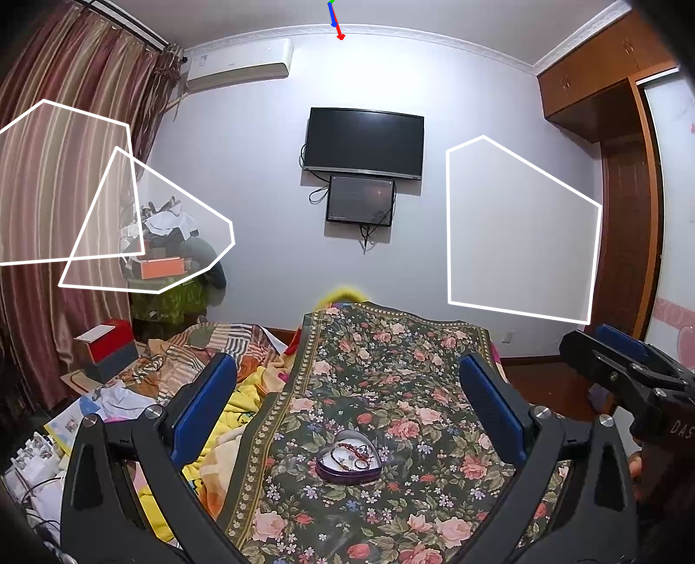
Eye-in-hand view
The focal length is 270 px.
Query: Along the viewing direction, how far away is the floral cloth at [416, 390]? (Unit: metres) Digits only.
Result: 0.60
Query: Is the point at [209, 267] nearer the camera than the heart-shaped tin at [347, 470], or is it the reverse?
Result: heart-shaped tin at [347, 470]
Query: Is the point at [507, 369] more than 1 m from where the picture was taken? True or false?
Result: True
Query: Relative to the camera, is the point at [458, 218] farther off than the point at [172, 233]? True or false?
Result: True
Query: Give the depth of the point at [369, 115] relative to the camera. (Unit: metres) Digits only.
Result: 1.42
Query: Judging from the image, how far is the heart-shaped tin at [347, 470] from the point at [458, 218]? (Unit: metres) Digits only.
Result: 1.59
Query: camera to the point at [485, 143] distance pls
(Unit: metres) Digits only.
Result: 1.47
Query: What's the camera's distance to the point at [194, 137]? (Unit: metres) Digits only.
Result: 1.52
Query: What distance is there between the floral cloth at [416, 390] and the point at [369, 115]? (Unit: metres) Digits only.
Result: 1.52
